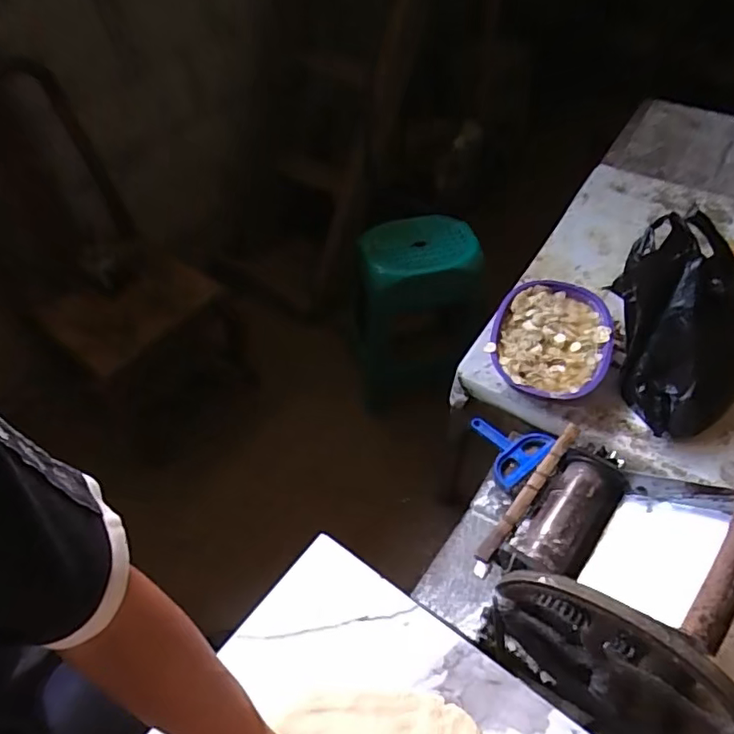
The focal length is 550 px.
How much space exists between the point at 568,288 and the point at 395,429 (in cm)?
80.0

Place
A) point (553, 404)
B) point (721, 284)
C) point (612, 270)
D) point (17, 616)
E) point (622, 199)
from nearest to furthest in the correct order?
point (17, 616)
point (721, 284)
point (553, 404)
point (612, 270)
point (622, 199)

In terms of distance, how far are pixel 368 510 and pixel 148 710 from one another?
145.6 centimetres

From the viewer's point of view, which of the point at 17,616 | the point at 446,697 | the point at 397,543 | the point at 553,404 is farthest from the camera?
the point at 397,543

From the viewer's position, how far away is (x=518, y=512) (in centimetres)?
64.8

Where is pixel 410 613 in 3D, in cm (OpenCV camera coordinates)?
(4.7, 26.6, 58.2)

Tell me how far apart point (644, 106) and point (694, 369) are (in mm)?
1363

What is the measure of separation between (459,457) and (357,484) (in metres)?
0.37

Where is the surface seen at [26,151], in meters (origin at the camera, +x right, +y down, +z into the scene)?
(-0.848, -0.537, 1.365)

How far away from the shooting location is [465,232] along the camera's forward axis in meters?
1.52

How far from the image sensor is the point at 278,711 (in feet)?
1.70

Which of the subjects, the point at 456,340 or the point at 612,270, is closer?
the point at 612,270

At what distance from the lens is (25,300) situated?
140.1 cm

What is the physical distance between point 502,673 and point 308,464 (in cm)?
140.1

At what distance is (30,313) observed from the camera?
140.2 centimetres

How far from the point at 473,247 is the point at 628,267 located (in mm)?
583

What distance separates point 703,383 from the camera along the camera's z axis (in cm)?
94.0

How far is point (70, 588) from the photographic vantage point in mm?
305

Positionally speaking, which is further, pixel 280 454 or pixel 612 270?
pixel 280 454

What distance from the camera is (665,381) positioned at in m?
0.97

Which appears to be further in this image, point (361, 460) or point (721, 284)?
point (361, 460)

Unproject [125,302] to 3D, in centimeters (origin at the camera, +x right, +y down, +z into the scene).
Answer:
(-68.4, -18.1, 153.9)

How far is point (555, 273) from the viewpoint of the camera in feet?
4.38
